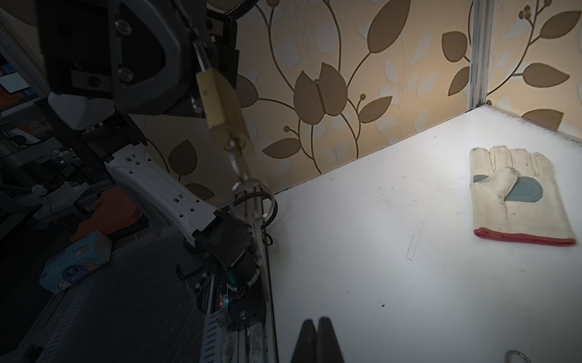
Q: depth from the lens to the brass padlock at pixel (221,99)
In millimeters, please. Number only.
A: 92
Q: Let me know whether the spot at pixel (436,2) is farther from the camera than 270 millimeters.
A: Yep
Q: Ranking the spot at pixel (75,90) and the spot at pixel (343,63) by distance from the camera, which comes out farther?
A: spot at pixel (343,63)
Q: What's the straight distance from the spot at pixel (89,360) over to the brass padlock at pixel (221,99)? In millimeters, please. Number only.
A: 662
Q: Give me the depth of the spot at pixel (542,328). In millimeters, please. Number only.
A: 289
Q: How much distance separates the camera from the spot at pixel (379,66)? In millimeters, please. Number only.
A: 684
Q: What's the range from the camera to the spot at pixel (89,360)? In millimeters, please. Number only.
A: 528
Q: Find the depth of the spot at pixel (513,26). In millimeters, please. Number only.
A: 580
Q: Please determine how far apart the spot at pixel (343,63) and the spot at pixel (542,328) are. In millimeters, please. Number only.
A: 628
